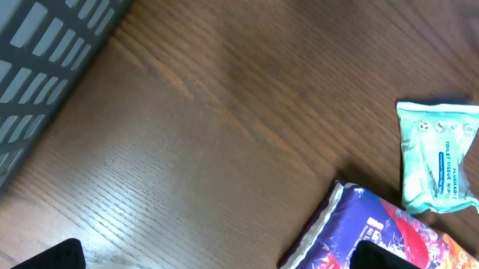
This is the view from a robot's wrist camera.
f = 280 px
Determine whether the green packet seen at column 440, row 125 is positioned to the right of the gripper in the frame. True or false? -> true
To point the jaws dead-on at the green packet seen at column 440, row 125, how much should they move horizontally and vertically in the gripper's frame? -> The alignment correction needed for the green packet seen at column 440, row 125 in the gripper's frame is 0.235m to the right and 0.027m down.
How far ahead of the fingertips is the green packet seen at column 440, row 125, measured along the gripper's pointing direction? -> The forward offset of the green packet seen at column 440, row 125 from the gripper's fingertips along the gripper's axis is 0.206m.
